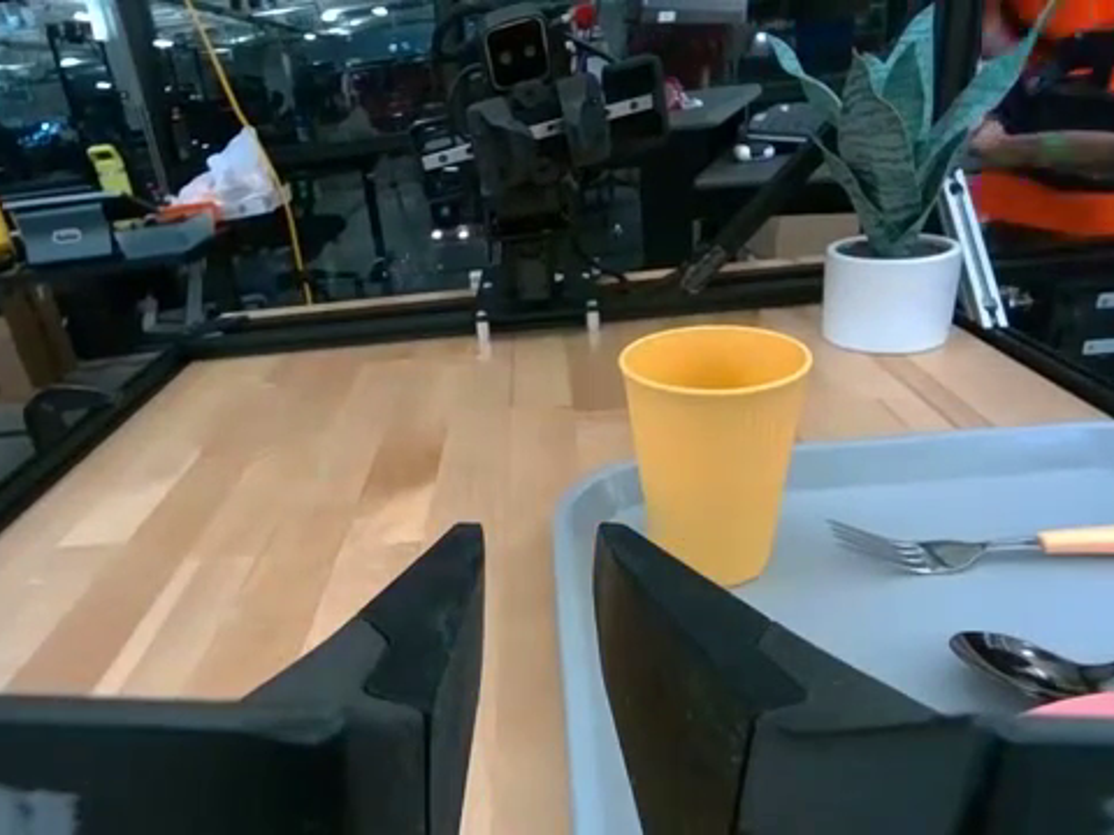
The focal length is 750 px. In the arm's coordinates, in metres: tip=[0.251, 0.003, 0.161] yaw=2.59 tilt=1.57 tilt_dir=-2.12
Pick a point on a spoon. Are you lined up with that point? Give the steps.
Spoon: at (1043, 673)
Going straight down, the gripper lands: below the picture
Error right in the picture ≈ 0.200 m
Error up in the picture ≈ 0.145 m
Picture right, in the arm's axes = (cos(yaw), sin(yaw)) = (cos(2.59), sin(2.59)) = (-0.852, 0.524)
Picture up, in the arm's axes = (-sin(yaw), cos(yaw)) = (-0.524, -0.852)
Move = error right × picture right + error up × picture up = 0.200 × (-0.852, 0.524) + 0.145 × (-0.524, -0.852) = (-0.246, -0.019) m
Target = tip + move = (0.251, 0.003) + (-0.246, -0.019) = (0.005, -0.016) m
Distance to move = √((-0.246)² + (-0.019)²) = 0.247 m
Lined up (within 0.02 m)? 0.247 ≥ 0.02, so no
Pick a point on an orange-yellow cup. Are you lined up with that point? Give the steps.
Orange-yellow cup: at (736, 444)
Going straight down, the gripper lands: below the picture
Error right in the picture ≈ 0.098 m
Error up in the picture ≈ 0.208 m
Picture right, in the arm's axes = (cos(yaw), sin(yaw)) = (cos(2.59), sin(2.59)) = (-0.852, 0.524)
Picture up, in the arm's axes = (-sin(yaw), cos(yaw)) = (-0.524, -0.852)
Move = error right × picture right + error up × picture up = 0.098 × (-0.852, 0.524) + 0.208 × (-0.524, -0.852) = (-0.192, -0.126) m
Target = tip + move = (0.251, 0.003) + (-0.192, -0.126) = (0.059, -0.123) m
Distance to move = √((-0.192)² + (-0.126)²) = 0.230 m
Lined up (within 0.02 m)? 0.230 ≥ 0.02, so no
